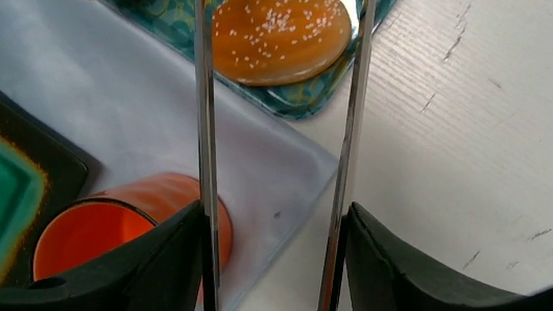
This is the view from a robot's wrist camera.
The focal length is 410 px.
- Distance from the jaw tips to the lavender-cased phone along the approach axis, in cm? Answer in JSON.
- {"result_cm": null}
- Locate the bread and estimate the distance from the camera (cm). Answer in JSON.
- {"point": [281, 31], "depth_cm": 20.5}
